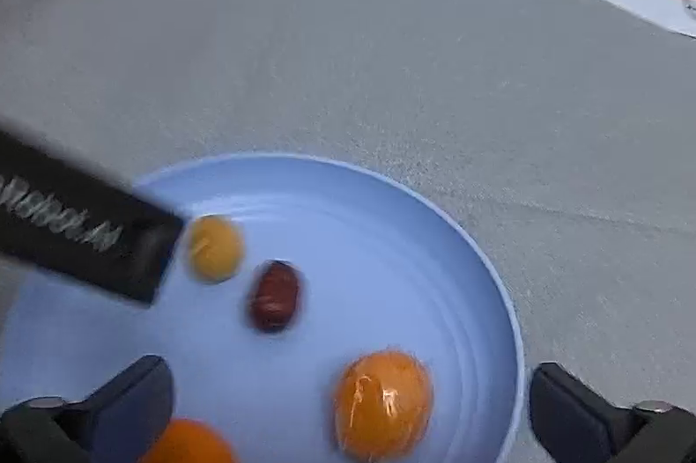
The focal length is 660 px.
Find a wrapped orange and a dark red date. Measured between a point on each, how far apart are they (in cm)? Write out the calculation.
Wrapped orange: at (382, 404), depth ~ 21.8 cm
Dark red date: at (277, 296), depth ~ 25.6 cm
Offset in the image plane ~ 5.1 cm
Depth offset = 25.6 - 21.8 = 3.8 cm
Total distance = sqrt(offset in the image plane**2 + depth offset**2) = sqrt(5.1**2 + 3.8**2) = 6.4 cm
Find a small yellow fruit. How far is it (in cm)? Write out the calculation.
Location: (215, 247)
Edge pixels: (216, 215), (216, 283)
Span in the image = 283 - 215 = 68 px
Actual span ~ 2.9 cm
Depth = focal length * actual span / span in the image = 660 * 2.9 / 68 = 28.1 cm
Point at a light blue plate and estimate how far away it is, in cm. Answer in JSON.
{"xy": [359, 188], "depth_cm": 29.8}
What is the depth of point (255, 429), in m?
0.234
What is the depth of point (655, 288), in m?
0.287
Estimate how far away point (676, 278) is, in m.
0.290
